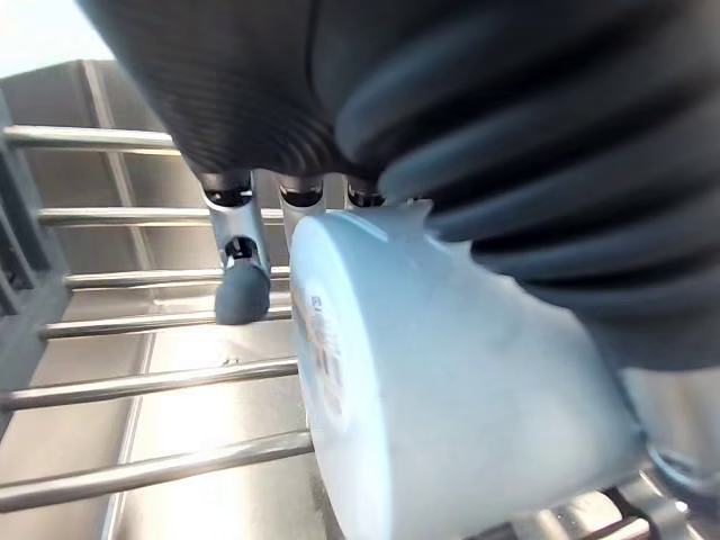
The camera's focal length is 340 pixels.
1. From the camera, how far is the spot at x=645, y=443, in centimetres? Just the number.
7.7
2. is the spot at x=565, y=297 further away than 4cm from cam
yes
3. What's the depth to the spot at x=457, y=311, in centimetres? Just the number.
7.2
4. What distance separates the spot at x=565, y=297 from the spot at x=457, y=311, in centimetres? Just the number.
2.0
